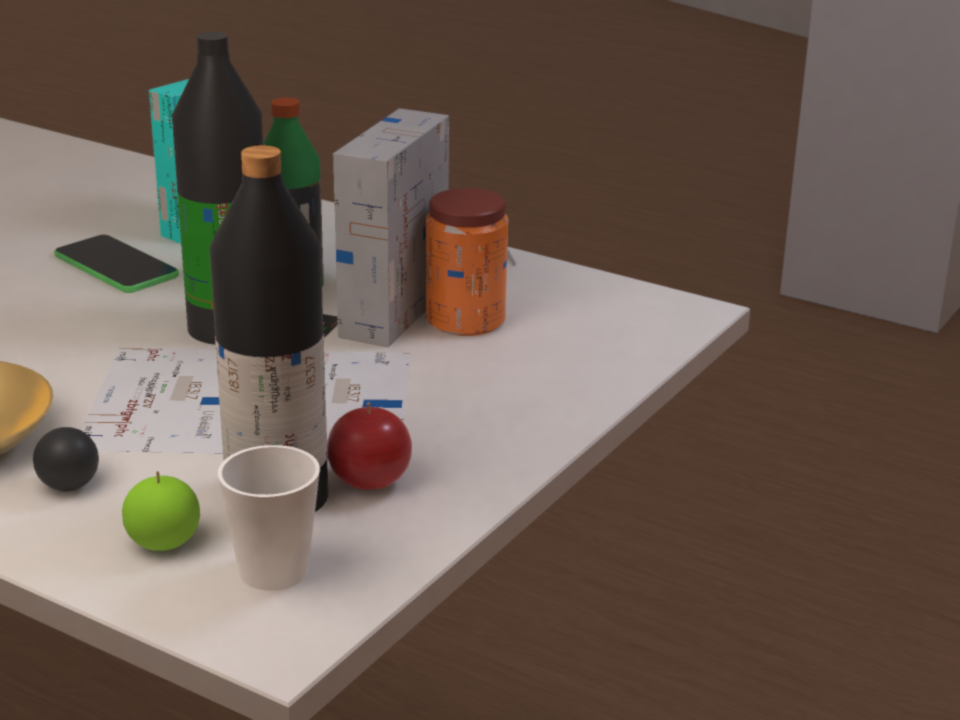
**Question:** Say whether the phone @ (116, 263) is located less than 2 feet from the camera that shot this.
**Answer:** no

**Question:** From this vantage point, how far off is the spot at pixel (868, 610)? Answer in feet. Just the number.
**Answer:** 7.7

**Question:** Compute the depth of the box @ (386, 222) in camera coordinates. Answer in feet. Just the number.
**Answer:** 5.1

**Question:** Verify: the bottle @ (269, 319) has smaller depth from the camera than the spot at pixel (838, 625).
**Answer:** yes

